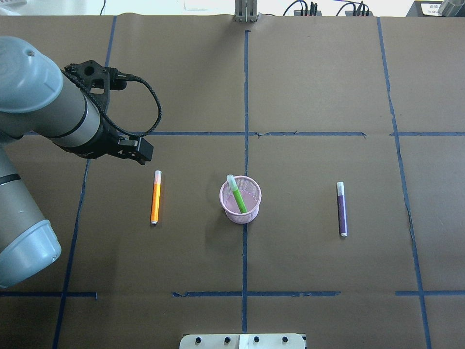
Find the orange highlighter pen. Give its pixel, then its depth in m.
(154, 216), 0.809 m
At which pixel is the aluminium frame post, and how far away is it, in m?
(245, 10), 0.993 m
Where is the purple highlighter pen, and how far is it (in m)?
(340, 188), 0.840 m
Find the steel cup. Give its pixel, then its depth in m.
(448, 8), 1.075 m
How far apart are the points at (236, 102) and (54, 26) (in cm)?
61.4
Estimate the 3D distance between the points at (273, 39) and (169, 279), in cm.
73.0
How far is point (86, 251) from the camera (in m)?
0.787
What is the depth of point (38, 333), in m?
0.721
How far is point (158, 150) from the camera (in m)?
0.879
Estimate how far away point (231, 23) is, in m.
1.025
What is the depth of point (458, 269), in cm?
78.5
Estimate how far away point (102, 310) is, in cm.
73.9
